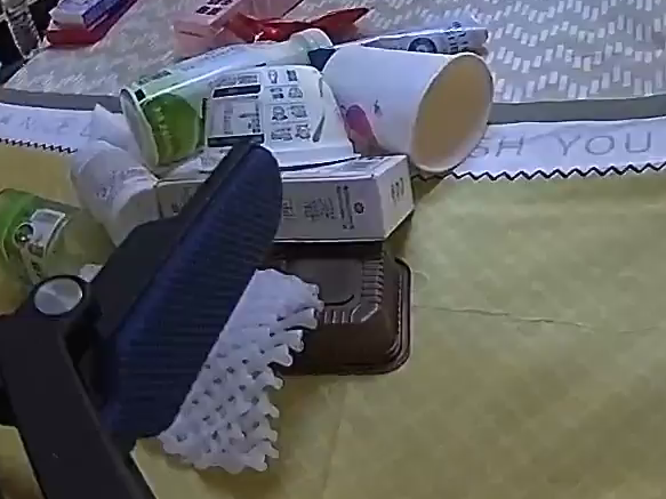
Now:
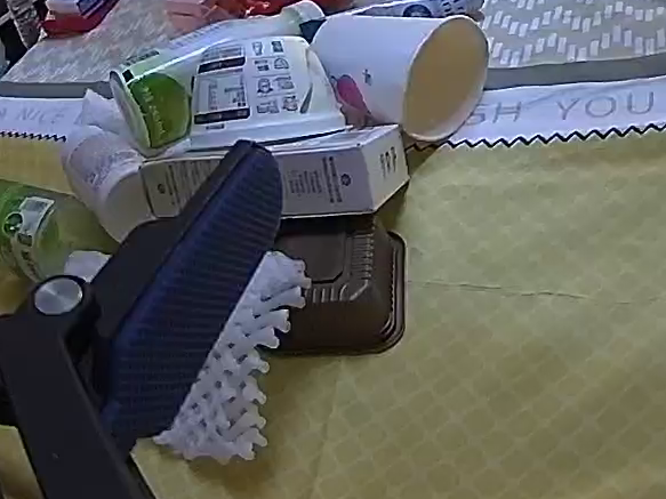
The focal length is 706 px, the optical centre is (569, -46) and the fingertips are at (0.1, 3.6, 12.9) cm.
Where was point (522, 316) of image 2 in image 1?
[526, 341]
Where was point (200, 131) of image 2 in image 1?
[213, 154]
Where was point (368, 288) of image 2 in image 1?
[377, 311]
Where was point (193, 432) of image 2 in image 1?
[206, 443]
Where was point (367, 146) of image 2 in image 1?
[379, 177]
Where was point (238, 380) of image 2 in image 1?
[251, 395]
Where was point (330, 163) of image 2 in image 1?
[344, 192]
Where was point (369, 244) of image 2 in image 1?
[378, 270]
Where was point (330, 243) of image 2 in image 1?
[341, 267]
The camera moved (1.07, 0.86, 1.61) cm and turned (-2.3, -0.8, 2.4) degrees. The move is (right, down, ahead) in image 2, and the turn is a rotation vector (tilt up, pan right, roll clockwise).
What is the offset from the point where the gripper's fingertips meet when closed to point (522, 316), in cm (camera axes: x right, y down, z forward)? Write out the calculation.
In image 1: (526, 341)
Lens distortion: noticeable, but triangulation still works here
Corrected for the turn = (526, 341) rotated by (2.3, 0.8, -2.4) degrees = (552, 306)
Disparity in x = 552 - 522 = 30 px
Pixels from centre = 552 - 569 = -17 px
Depth = (focal length * move right - pixels from centre * move ahead) / disparity = (706 * 1.07 - (-17) * 1.61) / 30 = (755.42 - (-27.37)) / 30 = 782.79 / 30 = 26.1 cm
Right of the camera ~ -1.9 cm
Down from the camera ~ 14.9 cm
From the fingertips = (right, down, depth) - fingertips = (-1.9, 14.9, 26.1) - (0.1, 3.6, 12.9) = (-2.0, 11.3, 13.2) cm
Between the fingers? no
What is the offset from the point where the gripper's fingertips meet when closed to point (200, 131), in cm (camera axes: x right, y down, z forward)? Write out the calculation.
In image 1: (213, 154)
Lens distortion: too large to triangulate
Depth ~ 30.9 cm
Right of the camera ~ -18.4 cm
Down from the camera ~ 8.9 cm
From the fingertips = (right, down, depth) - fingertips = (-18.4, 8.9, 30.9) - (0.1, 3.6, 12.9) = (-18.5, 5.3, 18.0) cm
Between the fingers? no
